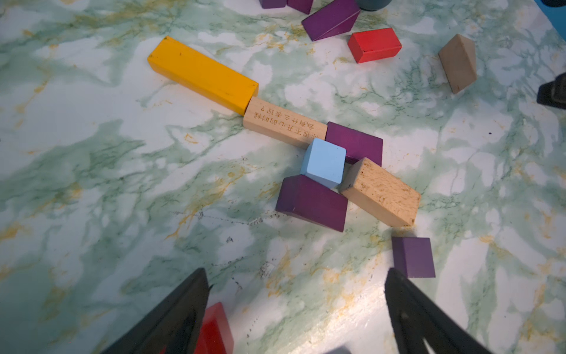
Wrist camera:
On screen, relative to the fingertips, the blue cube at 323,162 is higher.
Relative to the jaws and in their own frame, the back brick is 6.1 centimetres to the right, 2.0 centimetres up and 12.0 centimetres forward.
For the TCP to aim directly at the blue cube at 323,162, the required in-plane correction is 2.5 centimetres to the right and 1.7 centimetres up.
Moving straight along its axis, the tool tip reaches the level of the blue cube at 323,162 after 8.3 centimetres.
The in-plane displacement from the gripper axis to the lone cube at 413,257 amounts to 10.5 centimetres to the right and 5.7 centimetres down.
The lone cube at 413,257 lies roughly 13.3 centimetres from the fingertips.
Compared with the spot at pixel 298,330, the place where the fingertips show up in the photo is higher.
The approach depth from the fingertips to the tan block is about 7.8 centimetres.
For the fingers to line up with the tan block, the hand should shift 7.4 centimetres to the right.
